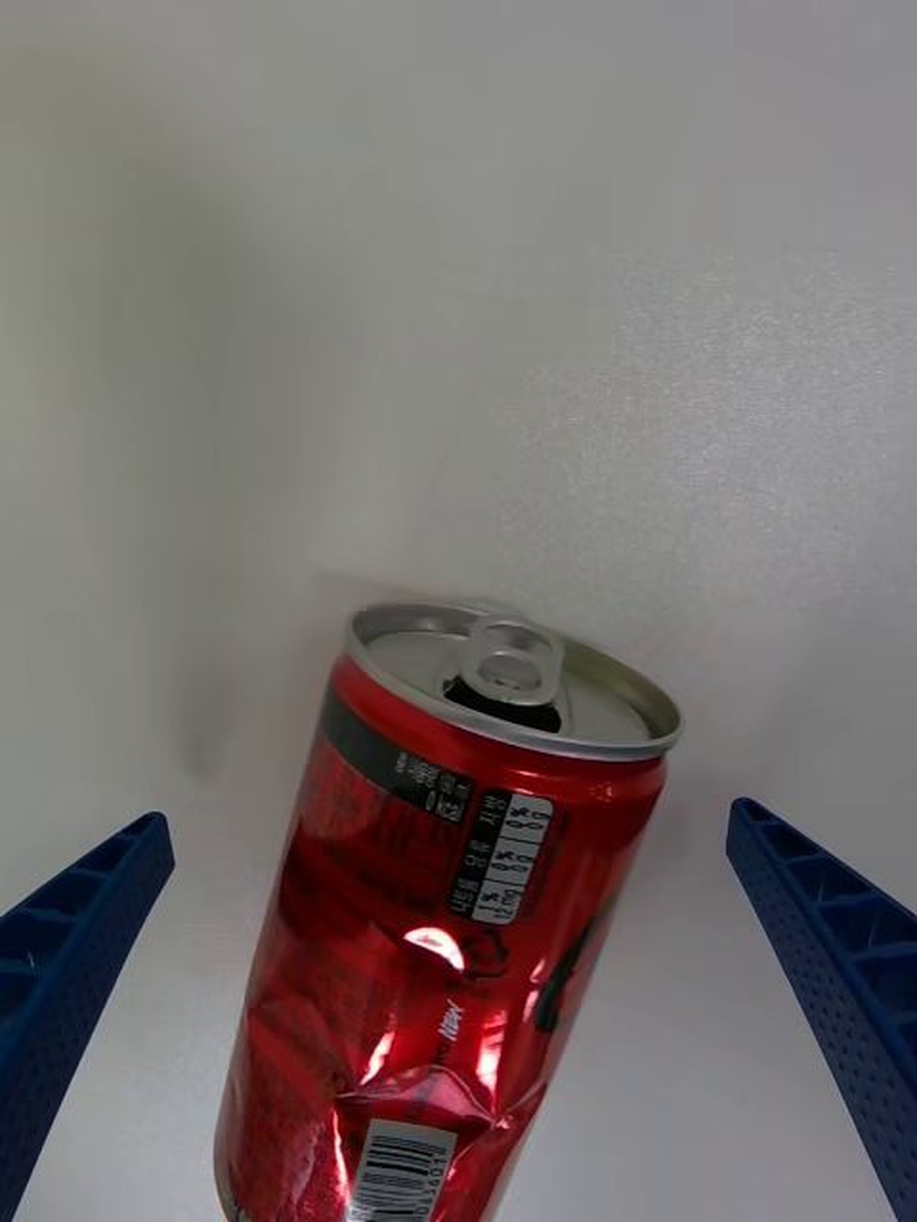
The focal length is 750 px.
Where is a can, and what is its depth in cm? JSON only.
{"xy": [447, 919], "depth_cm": 9.6}
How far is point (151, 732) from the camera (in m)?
0.147
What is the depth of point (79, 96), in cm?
12.1
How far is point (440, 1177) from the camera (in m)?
0.109
